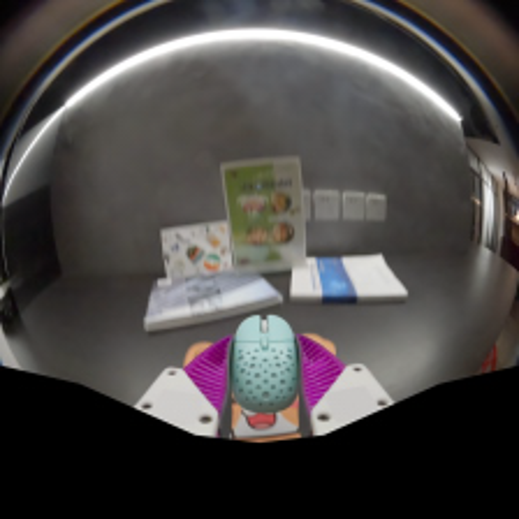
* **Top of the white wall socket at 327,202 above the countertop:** 22.8 cm
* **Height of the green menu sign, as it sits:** 31.1 cm
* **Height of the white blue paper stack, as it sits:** 2.8 cm
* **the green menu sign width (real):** 20.5 cm
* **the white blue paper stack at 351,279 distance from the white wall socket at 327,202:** 27.1 cm
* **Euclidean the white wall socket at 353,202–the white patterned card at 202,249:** 51.7 cm
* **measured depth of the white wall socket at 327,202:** 61.9 cm
